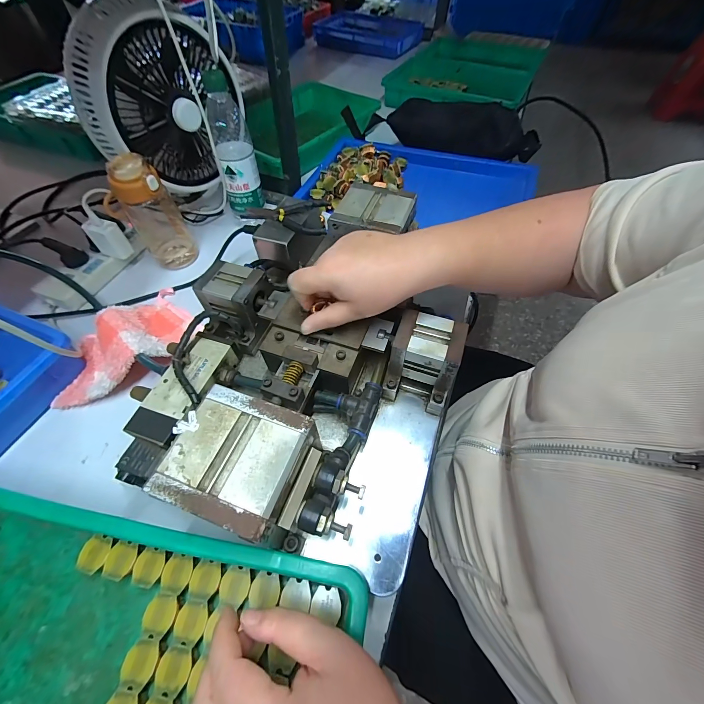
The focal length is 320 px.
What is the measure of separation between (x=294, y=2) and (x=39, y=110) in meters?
1.030

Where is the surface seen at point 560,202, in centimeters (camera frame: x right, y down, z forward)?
(21.1, -15.1, 32.1)

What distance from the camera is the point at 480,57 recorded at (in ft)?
3.411

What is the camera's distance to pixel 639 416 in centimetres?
17.5

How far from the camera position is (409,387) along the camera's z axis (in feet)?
1.173

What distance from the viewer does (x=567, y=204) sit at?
1.035ft

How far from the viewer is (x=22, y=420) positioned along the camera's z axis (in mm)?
379

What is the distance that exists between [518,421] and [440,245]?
0.531 feet

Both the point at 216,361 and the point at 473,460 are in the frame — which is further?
the point at 216,361

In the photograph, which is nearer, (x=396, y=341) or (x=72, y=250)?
(x=396, y=341)

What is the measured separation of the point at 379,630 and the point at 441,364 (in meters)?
0.242

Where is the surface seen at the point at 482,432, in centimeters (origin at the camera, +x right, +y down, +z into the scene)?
(12.6, 7.8, 30.7)

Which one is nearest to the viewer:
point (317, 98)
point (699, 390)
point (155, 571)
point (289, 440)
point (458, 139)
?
point (699, 390)

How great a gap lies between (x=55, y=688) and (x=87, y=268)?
0.512 m

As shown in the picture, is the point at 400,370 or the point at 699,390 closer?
the point at 699,390

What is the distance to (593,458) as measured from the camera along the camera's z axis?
0.181 metres

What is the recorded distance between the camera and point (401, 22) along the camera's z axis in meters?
1.228

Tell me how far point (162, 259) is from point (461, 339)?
491 millimetres

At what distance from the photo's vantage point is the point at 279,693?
0.168 metres

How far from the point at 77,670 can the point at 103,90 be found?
2.081 ft

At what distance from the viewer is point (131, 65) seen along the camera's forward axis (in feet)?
1.380

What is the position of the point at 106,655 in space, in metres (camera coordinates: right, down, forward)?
(-0.210, 0.259, 0.272)

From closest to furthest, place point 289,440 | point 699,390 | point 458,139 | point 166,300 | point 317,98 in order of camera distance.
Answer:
1. point 699,390
2. point 289,440
3. point 166,300
4. point 458,139
5. point 317,98
